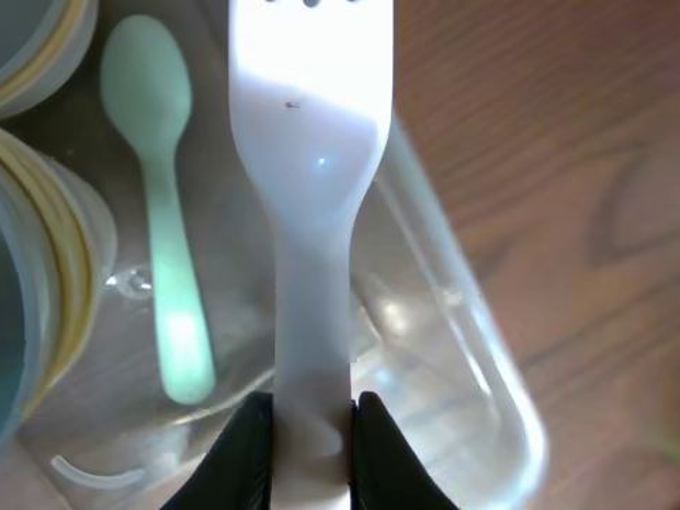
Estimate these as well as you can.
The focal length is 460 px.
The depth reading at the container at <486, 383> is 24 cm.
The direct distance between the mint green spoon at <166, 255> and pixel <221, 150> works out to 5 cm.
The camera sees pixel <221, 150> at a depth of 19 cm.
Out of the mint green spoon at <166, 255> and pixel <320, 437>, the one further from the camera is the mint green spoon at <166, 255>.
